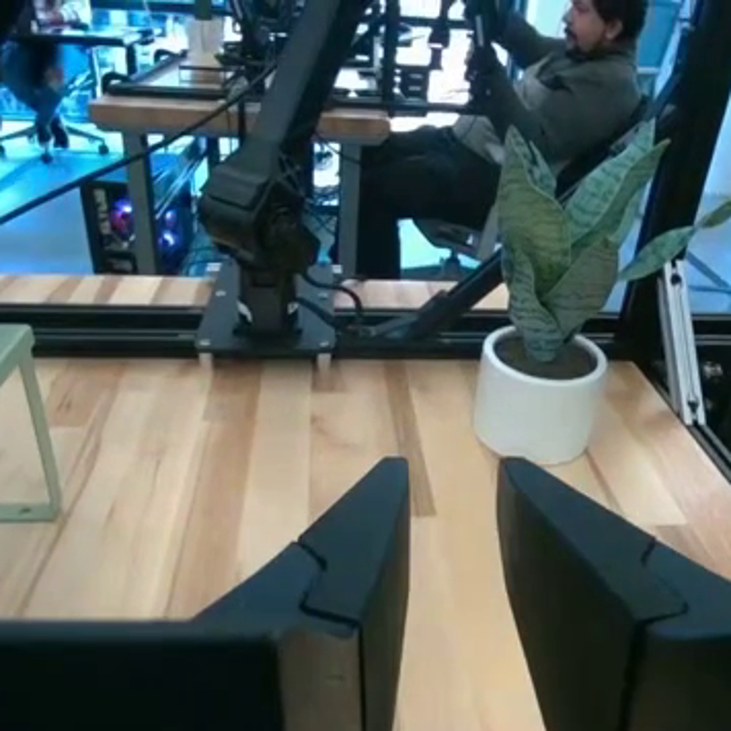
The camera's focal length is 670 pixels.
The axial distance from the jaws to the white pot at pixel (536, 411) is 0.353 m.
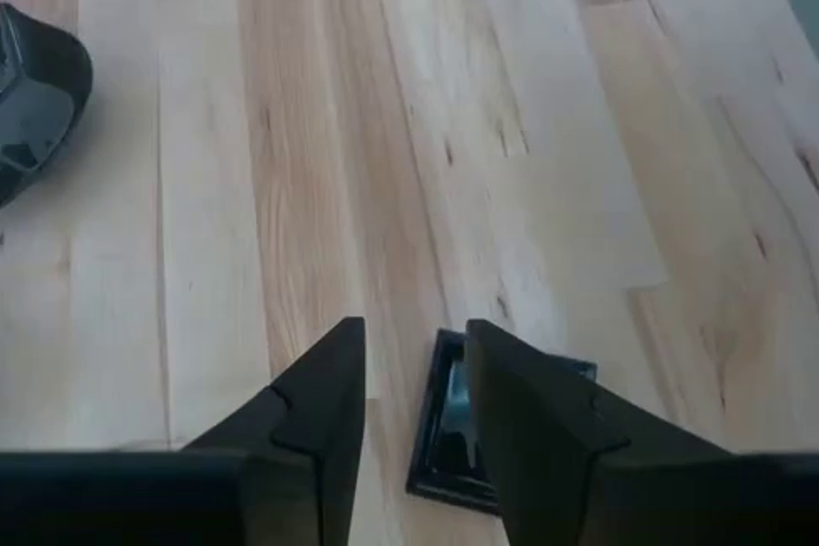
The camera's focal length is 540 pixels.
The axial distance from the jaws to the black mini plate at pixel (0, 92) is 0.184 m.
